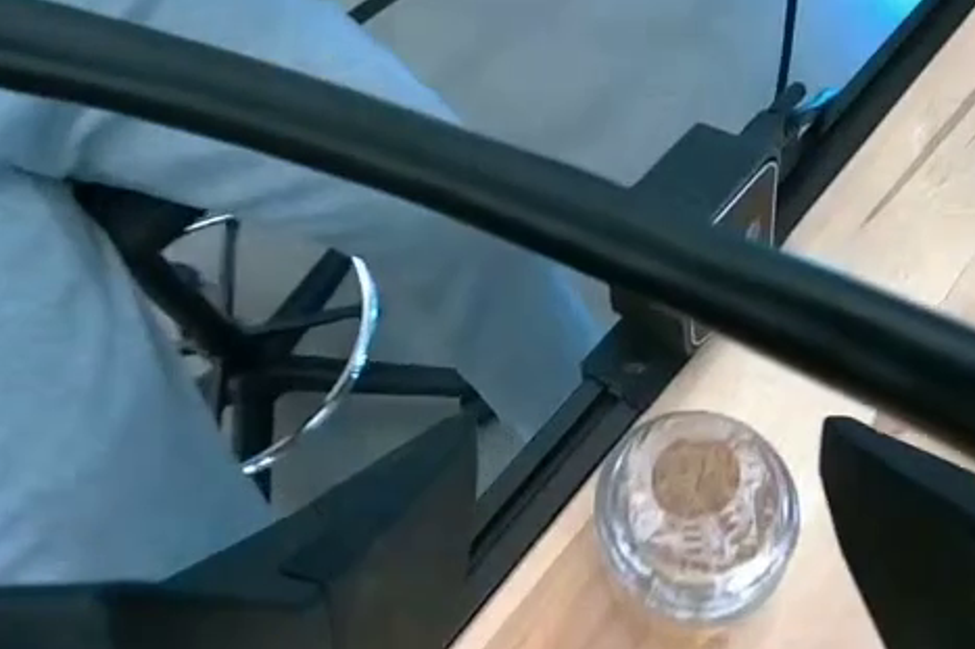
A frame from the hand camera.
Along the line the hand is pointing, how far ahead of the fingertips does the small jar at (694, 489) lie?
approximately 6 centimetres

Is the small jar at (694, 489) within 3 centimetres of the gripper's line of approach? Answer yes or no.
no

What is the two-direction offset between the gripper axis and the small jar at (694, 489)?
2 centimetres to the right, then 5 centimetres down

